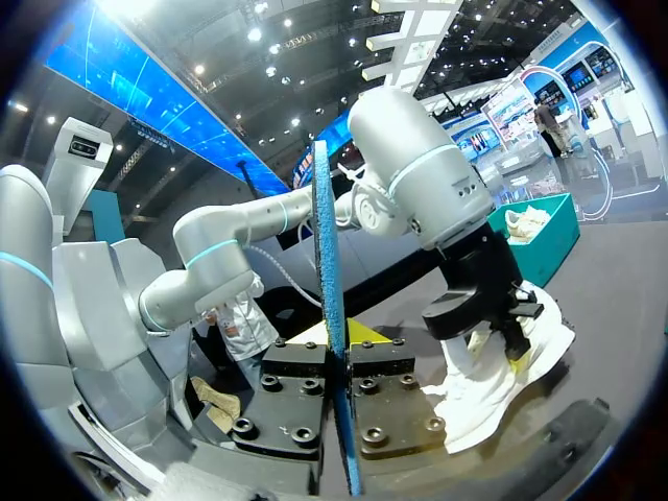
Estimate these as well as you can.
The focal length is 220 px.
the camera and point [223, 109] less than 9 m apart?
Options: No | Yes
Yes
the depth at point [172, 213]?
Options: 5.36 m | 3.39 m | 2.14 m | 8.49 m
5.36 m
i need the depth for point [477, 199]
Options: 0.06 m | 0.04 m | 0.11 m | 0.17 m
0.17 m
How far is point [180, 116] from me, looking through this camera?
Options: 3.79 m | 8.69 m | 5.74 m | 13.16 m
3.79 m
